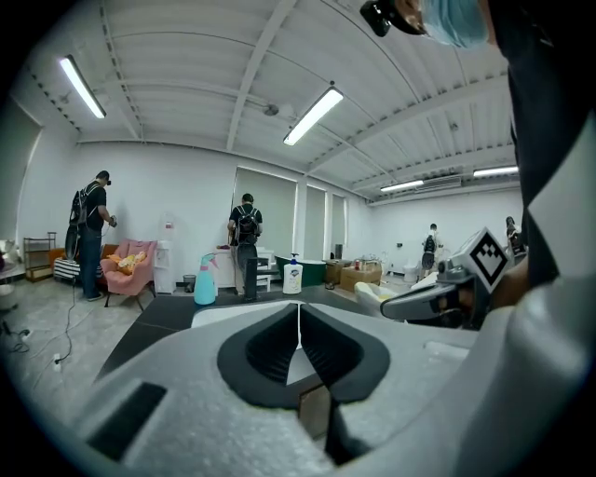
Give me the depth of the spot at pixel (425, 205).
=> 355.6 centimetres
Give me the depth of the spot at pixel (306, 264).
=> 301.8 centimetres
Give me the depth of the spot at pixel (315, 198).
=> 387.1 centimetres
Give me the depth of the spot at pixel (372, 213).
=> 515.9 centimetres
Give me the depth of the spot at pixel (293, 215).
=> 357.0 centimetres
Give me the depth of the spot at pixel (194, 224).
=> 228.7 centimetres
